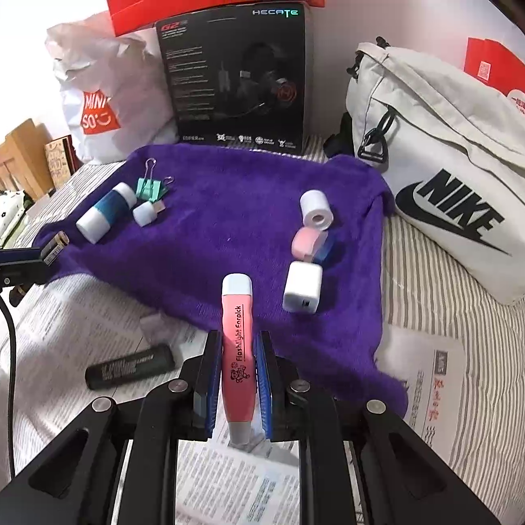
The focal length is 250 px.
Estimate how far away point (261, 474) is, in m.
0.126
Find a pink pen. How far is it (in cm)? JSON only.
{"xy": [239, 372], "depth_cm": 10.6}
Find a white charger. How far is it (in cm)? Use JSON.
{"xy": [302, 290], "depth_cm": 17.1}
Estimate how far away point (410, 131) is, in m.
0.169
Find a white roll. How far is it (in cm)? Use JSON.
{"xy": [315, 208], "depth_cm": 21.7}
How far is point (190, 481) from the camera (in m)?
0.123
